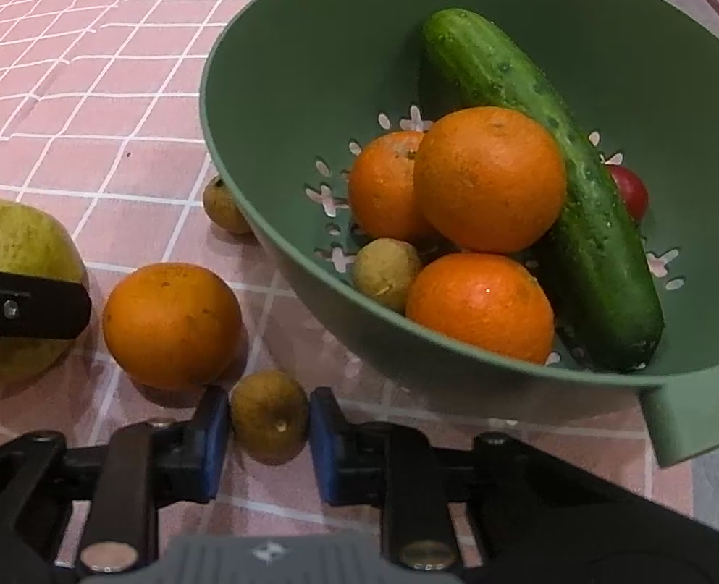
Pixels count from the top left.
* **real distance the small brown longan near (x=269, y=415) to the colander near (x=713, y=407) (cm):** 10.4
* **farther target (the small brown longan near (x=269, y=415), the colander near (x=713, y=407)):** small brown longan
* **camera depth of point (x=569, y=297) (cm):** 17.0
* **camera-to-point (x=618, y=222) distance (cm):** 16.1
